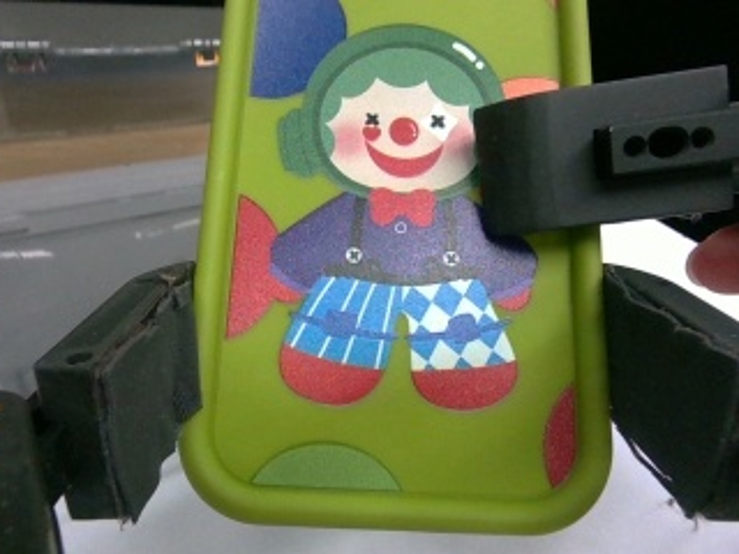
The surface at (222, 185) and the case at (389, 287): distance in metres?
around 0.035 m
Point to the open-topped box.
I'd need a view that shows the open-topped box, and this one doesn't.
